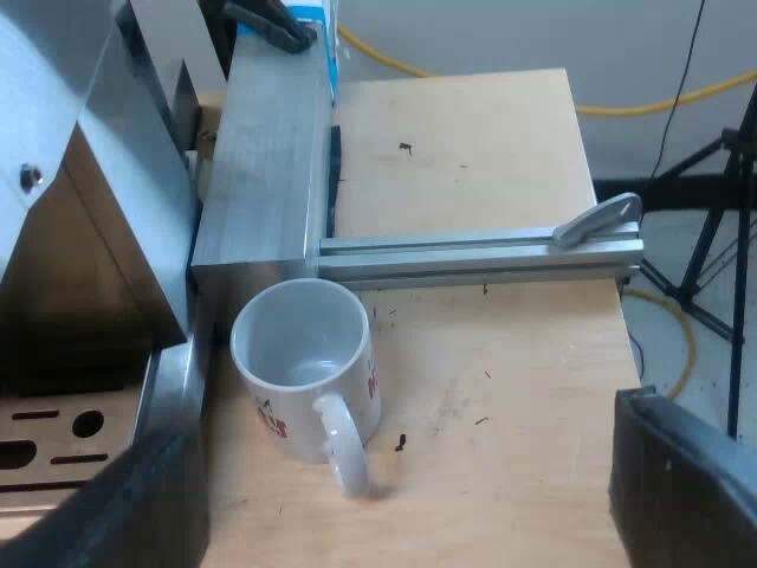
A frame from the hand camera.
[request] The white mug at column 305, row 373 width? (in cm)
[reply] 7.5 centimetres
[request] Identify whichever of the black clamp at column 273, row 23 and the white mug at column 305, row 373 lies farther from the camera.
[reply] the black clamp
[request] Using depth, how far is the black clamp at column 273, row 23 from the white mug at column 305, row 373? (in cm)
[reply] 33.6 centimetres
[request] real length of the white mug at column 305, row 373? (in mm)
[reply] 119 millimetres
